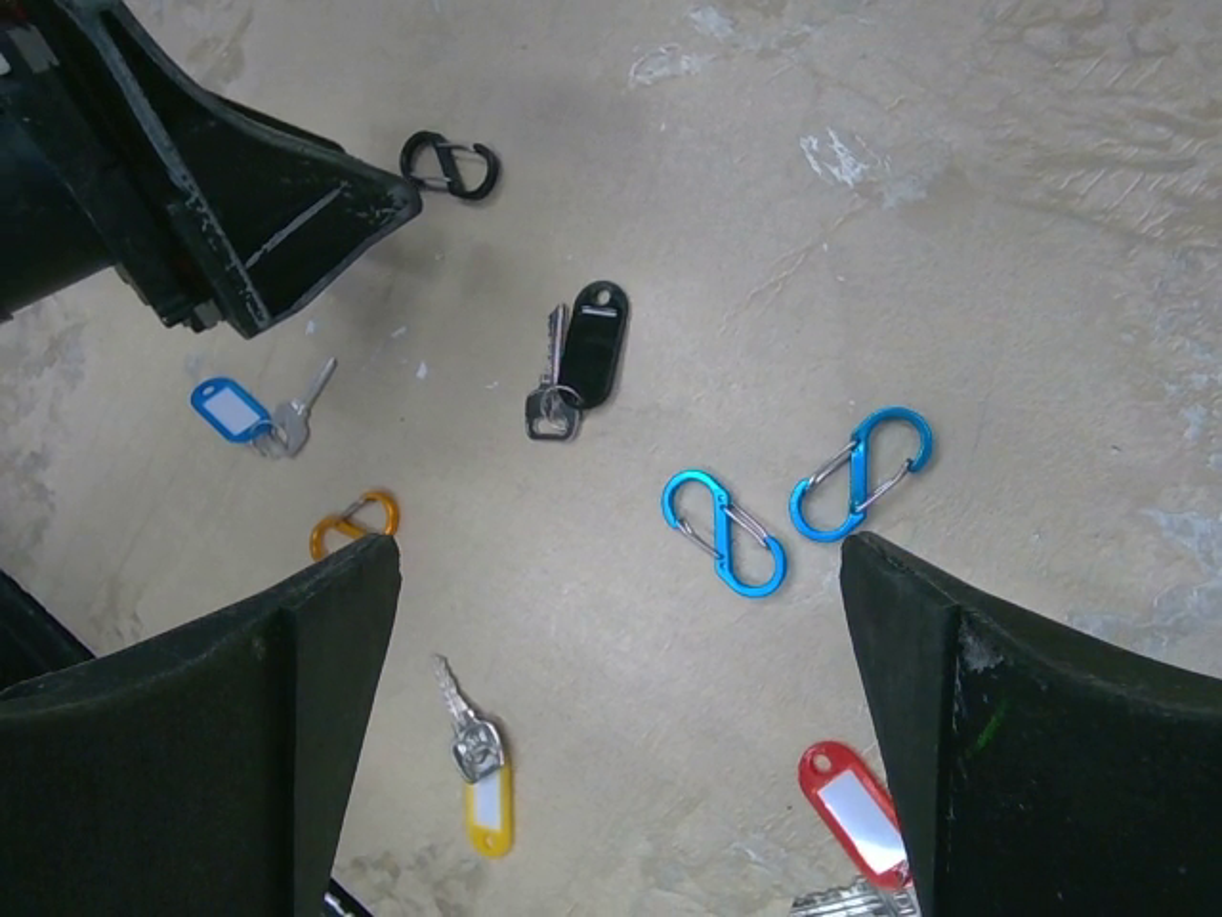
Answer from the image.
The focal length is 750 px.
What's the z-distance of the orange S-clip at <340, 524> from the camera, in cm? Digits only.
33.6

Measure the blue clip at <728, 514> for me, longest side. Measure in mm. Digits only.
52

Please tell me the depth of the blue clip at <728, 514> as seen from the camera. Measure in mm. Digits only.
255

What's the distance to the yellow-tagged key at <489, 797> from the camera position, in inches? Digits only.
11.8

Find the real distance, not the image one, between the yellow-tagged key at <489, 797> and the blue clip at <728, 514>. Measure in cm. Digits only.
15.4

